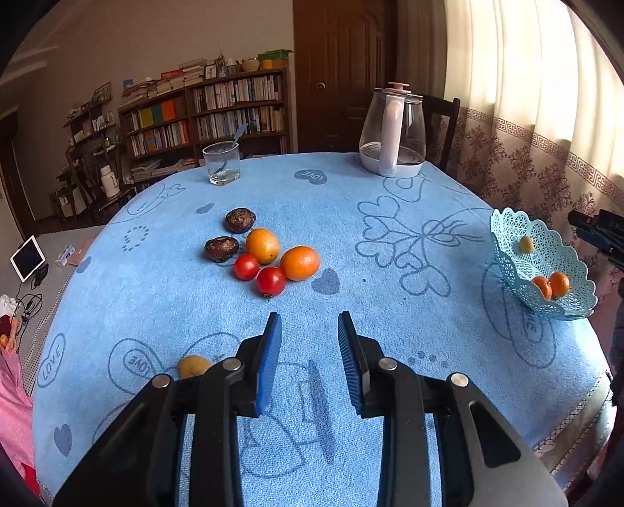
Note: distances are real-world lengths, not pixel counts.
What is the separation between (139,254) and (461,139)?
4.397 feet

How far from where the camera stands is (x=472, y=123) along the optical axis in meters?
0.82

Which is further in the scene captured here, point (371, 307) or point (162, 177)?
point (162, 177)

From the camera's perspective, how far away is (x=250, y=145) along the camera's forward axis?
181.5 cm

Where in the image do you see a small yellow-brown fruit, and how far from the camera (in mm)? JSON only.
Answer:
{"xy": [193, 367], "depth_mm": 154}

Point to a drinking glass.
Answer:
(221, 162)

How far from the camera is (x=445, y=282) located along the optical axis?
24.2 cm

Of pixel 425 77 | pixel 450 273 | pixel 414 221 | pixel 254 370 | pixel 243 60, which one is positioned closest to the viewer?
pixel 254 370

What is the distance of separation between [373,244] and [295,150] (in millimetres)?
1847

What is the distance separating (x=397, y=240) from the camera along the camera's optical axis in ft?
0.98

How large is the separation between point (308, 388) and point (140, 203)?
46.1cm

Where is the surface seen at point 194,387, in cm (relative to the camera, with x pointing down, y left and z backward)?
(4.3, 3.8, -6.5)

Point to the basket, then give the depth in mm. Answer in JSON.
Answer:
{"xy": [507, 234], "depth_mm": 276}

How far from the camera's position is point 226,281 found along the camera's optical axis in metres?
0.25

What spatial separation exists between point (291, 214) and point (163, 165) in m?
2.24

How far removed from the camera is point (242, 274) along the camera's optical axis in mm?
243

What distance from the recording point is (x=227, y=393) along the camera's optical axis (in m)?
0.06

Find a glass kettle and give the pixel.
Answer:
[392,133]

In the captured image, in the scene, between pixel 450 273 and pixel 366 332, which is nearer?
pixel 366 332

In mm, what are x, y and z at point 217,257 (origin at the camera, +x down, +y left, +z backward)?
(1, 105, -261)

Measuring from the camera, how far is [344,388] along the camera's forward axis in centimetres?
16.3
